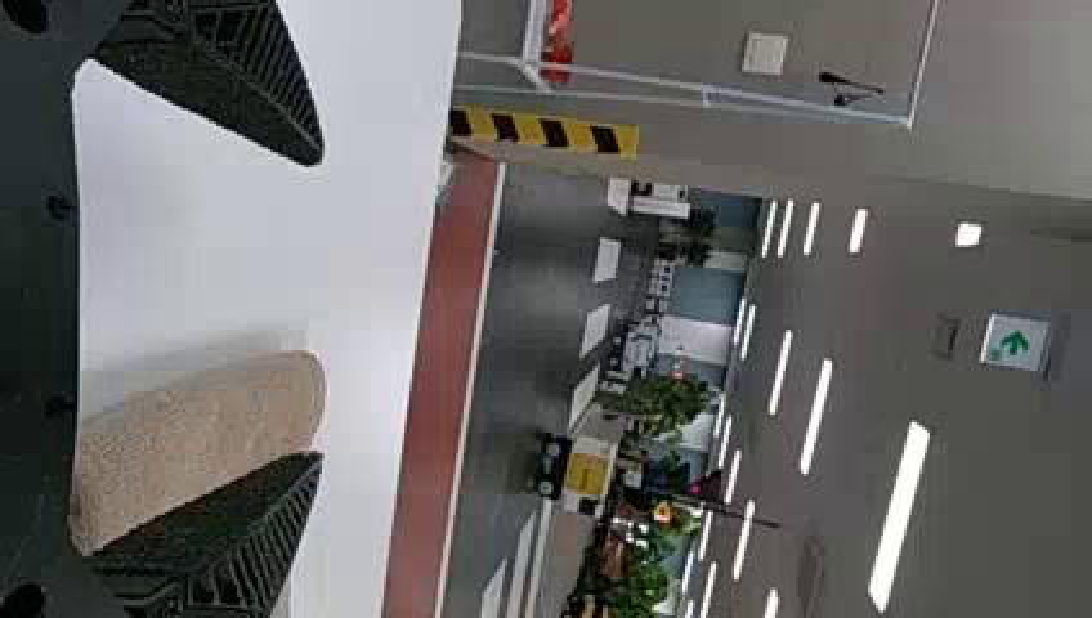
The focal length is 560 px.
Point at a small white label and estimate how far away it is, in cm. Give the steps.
Location: (1018, 336)
Edge pixels: (1011, 365), (1019, 317)
Span in pixels = sqrt((1019 - 1011)^2 + (365 - 317)^2) = 49 px
True span ≈ 21.8 cm
Distance = focal length * true span / span in pixels = 560 * 21.8 / 49 = 249.1 cm
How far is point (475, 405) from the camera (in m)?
3.366
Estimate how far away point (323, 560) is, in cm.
45.9
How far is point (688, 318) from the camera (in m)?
14.533
